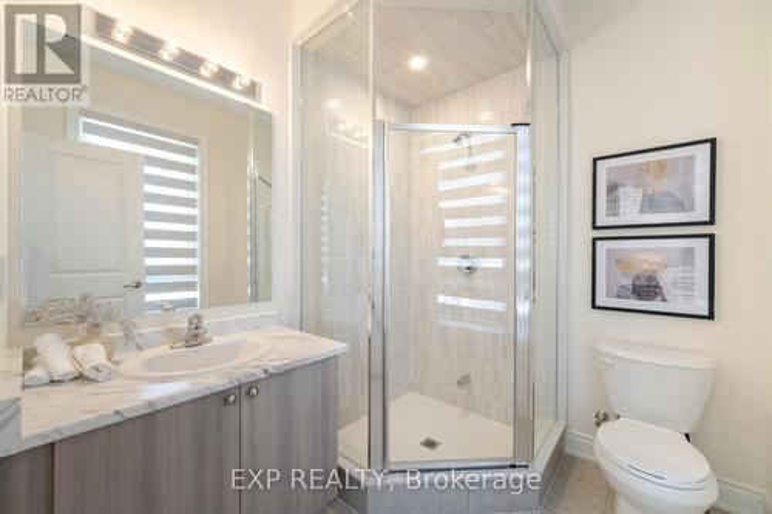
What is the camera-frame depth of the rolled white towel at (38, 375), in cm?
94.2
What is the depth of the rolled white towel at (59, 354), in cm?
99.2
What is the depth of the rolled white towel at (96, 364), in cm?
101.1
